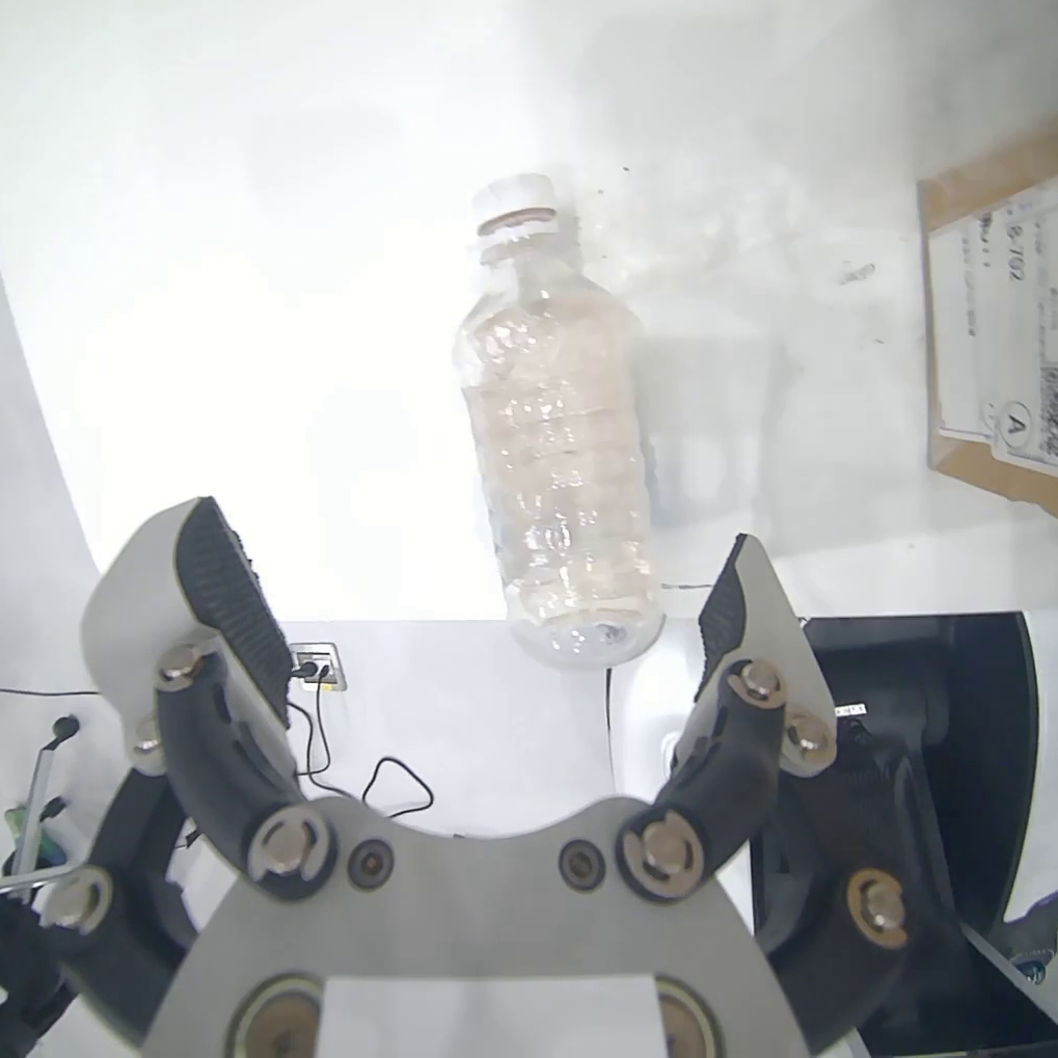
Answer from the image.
The bottle — how wide is it in reality? 63 mm
Say the depth of the bottle. 182 mm
What would a ruler say the bottle is, lengthwise? 181 mm
